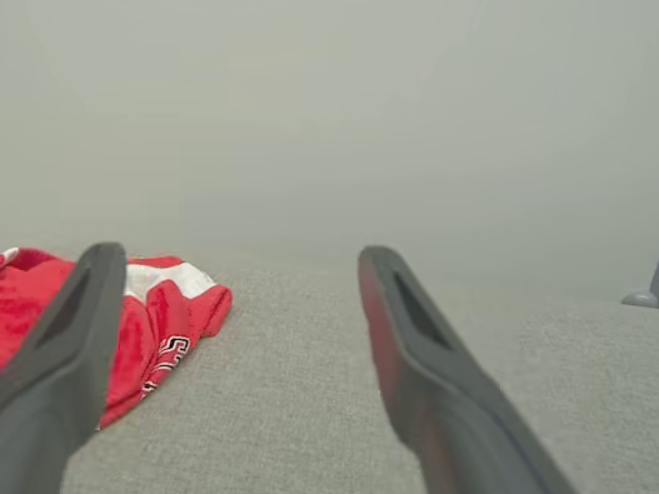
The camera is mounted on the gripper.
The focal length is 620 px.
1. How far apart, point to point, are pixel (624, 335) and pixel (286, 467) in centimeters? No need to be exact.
26 cm.
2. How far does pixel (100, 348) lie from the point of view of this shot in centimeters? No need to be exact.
8 cm.
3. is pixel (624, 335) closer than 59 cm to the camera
Yes.
